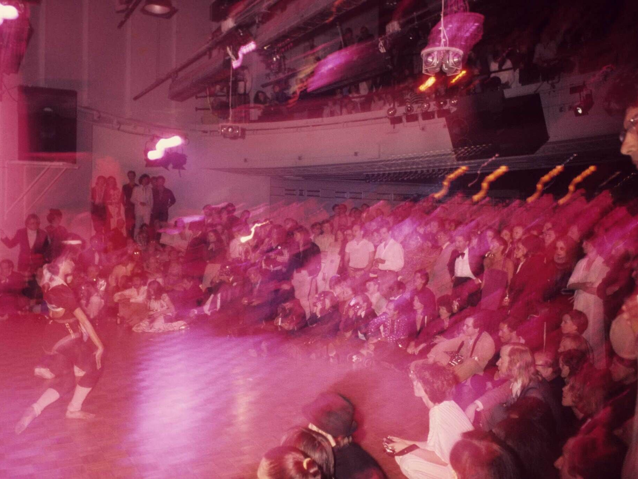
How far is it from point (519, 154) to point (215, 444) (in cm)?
615

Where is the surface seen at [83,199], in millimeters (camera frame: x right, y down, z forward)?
(-4483, -760, 10352)

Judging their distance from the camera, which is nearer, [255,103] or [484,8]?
[484,8]

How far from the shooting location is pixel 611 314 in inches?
176

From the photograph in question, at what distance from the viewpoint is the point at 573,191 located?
9016 mm

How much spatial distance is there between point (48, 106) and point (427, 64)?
6.81 metres

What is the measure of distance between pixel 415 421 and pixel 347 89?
313 inches

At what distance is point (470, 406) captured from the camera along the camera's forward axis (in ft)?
12.8

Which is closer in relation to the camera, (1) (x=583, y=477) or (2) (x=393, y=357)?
(1) (x=583, y=477)

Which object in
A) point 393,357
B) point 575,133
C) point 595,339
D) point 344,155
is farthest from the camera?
point 344,155

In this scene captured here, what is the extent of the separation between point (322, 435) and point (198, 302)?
6291 millimetres

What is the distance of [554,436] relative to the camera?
3.10m

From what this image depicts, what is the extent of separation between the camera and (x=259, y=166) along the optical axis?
39.8ft

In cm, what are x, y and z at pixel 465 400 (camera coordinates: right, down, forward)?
(115, 127, 427)

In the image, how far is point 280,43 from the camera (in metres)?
7.45

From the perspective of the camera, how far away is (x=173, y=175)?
40.4 feet

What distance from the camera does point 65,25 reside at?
10126 mm

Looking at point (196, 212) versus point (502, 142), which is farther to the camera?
point (196, 212)

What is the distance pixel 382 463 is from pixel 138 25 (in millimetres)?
10835

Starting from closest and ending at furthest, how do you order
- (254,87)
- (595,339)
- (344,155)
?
(595,339)
(344,155)
(254,87)

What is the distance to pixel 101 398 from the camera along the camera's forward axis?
4882 millimetres

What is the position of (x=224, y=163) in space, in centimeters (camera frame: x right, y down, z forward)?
(-219, -176, 1263)

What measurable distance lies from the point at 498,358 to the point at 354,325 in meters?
1.93
